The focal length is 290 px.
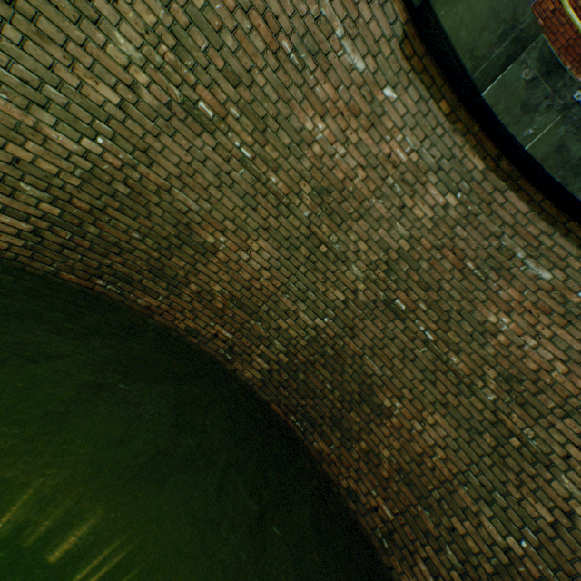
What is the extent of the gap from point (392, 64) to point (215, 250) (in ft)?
8.94

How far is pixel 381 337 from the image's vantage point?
3830mm

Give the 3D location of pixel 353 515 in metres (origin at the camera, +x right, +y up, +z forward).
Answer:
(0.84, -2.98, 3.85)

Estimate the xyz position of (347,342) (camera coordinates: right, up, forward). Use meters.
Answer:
(0.77, -0.70, 3.92)

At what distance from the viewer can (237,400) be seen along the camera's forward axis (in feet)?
14.2

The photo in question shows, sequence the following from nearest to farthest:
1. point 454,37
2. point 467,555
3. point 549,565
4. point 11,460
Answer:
point 454,37
point 549,565
point 467,555
point 11,460

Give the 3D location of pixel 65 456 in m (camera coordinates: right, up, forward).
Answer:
(-3.54, -2.61, 4.58)

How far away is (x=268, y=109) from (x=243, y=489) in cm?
514

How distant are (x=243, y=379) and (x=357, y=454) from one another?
186 centimetres

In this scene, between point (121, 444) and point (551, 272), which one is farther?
point (121, 444)

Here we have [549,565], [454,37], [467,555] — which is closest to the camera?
[454,37]

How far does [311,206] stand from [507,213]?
2.28 metres

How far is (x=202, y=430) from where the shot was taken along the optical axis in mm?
4488

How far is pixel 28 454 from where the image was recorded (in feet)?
14.5

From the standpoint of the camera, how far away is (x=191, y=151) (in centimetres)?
289

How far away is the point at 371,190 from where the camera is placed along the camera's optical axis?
3.45m

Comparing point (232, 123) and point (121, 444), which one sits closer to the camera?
point (232, 123)

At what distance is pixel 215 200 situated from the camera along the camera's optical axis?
127 inches

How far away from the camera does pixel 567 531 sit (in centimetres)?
285

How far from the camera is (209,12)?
2.34 m

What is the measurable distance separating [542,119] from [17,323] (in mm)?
5982

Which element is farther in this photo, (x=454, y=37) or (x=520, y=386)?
(x=520, y=386)

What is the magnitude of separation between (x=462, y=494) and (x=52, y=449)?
5.79m
